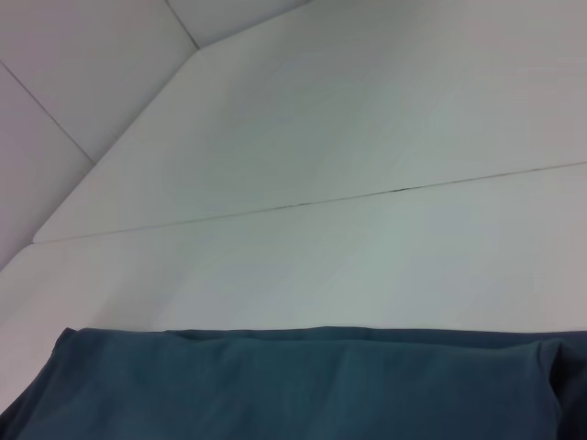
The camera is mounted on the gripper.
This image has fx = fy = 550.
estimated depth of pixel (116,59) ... 112.9 cm.
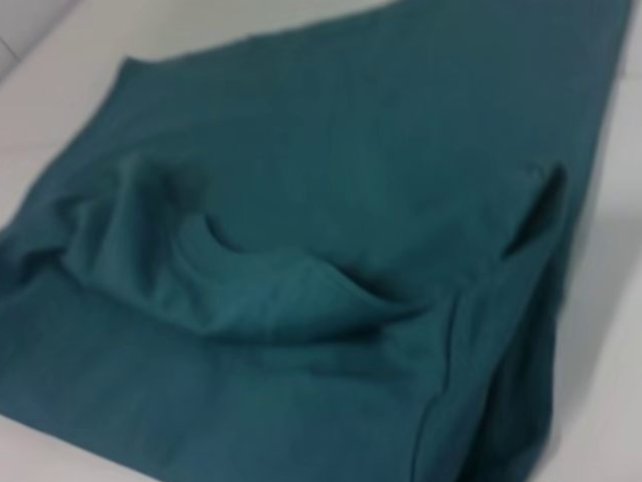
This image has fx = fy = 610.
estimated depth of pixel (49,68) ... 86.2 cm.
